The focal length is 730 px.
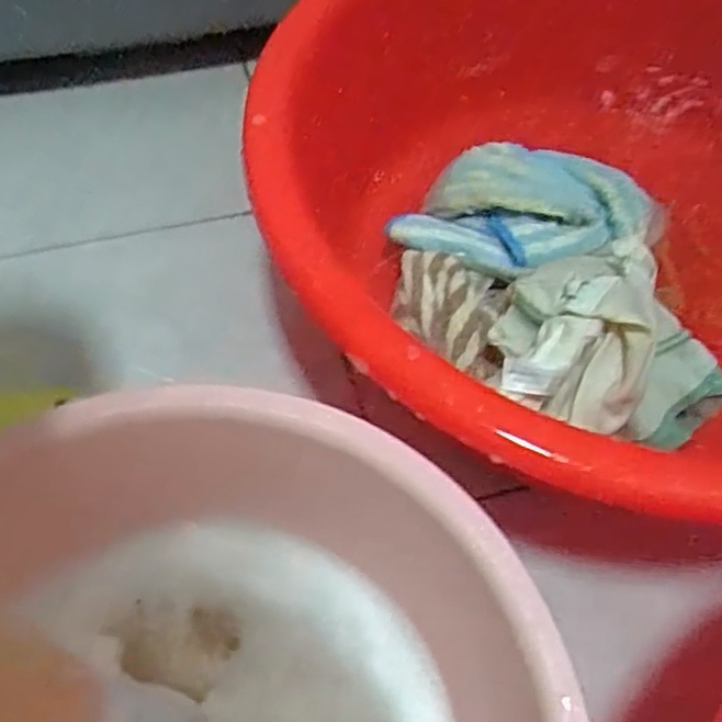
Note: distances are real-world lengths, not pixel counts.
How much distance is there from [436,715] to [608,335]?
0.228 meters

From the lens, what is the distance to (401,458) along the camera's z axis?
0.361 meters

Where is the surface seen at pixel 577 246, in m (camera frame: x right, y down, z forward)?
(0.156, -0.083, 0.528)

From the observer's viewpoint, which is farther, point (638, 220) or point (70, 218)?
point (70, 218)

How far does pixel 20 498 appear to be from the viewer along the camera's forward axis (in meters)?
0.363

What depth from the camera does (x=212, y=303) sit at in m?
0.574

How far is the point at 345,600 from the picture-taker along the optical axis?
1.383 feet

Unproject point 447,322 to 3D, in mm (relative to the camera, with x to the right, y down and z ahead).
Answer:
(57, -26, 484)

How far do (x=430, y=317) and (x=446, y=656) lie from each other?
211 millimetres

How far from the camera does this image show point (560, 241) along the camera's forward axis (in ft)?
1.732

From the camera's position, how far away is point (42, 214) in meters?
0.607

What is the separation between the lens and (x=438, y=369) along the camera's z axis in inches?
13.95

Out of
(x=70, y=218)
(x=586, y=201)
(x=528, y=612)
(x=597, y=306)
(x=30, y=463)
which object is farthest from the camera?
(x=70, y=218)

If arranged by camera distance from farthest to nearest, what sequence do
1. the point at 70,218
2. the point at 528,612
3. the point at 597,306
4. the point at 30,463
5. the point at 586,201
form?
the point at 70,218, the point at 586,201, the point at 597,306, the point at 30,463, the point at 528,612

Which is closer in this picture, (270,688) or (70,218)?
(270,688)

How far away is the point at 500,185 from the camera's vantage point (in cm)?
54.3

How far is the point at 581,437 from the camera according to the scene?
0.342 metres

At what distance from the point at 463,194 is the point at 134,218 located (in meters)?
0.276

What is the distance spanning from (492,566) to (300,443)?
0.110 m

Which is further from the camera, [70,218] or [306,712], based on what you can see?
[70,218]

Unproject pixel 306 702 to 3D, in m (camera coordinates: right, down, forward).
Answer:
(-0.029, 0.185, 0.397)

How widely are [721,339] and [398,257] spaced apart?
0.818 feet

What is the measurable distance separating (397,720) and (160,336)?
0.318m
